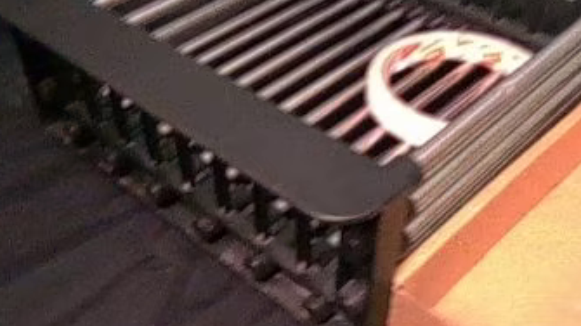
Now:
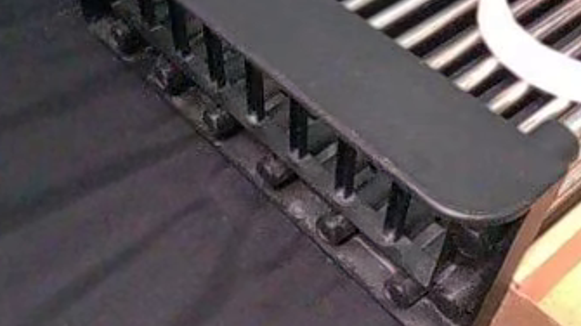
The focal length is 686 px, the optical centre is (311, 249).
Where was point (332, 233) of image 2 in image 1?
[256, 270]
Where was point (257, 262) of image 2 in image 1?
[197, 301]
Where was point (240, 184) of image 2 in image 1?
[180, 242]
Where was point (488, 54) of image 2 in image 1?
[376, 125]
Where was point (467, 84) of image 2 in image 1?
[360, 147]
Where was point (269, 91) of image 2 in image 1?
[198, 166]
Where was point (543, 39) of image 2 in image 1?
[422, 109]
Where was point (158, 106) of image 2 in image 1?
[108, 187]
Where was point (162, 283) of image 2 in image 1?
[118, 324]
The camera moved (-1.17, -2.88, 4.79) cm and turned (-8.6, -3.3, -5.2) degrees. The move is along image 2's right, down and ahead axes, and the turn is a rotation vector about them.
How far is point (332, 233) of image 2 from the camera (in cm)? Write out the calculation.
Same point in image 1: (256, 270)
Lens distortion: small
Corrected for the turn = (256, 270) rotated by (8.6, 3.3, 5.2) degrees = (298, 164)
Disparity in y = 164 - 233 = -69 px
Pixels from centre = 164 - 249 = -85 px
Depth = (focal length * move down - pixels from centre * move ahead) / disparity = (686 * (-2.88) - (-85) * 4.79) / (-69) = (-1975.68 - (-407.15)) / (-69) = -1568.53 / (-69) = 22.7 cm
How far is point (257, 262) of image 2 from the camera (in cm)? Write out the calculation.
Same point in image 1: (197, 301)
Lens distortion: small
Corrected for the turn = (197, 301) rotated by (8.6, 3.3, 5.2) degrees = (238, 189)
Disparity in y = 189 - 262 = -73 px
Pixels from centre = 189 - 249 = -60 px
Depth = (focal length * move down - pixels from centre * move ahead) / disparity = (686 * (-2.88) - (-60) * 4.79) / (-73) = (-1975.68 - (-287.4)) / (-73) = -1688.28 / (-73) = 23.1 cm
